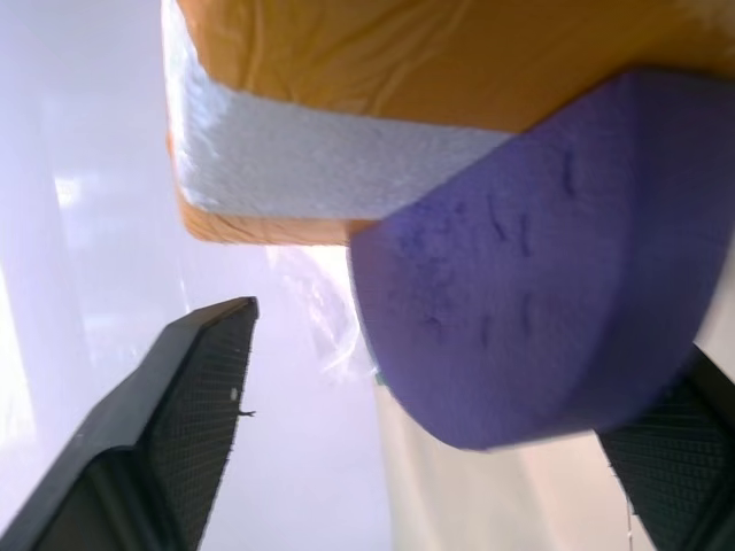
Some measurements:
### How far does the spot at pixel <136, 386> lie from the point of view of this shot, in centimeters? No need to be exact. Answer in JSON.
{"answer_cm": 7}

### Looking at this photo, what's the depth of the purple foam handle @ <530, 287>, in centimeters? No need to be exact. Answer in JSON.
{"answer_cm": 6}

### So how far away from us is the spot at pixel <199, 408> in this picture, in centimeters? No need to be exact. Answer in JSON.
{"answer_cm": 7}

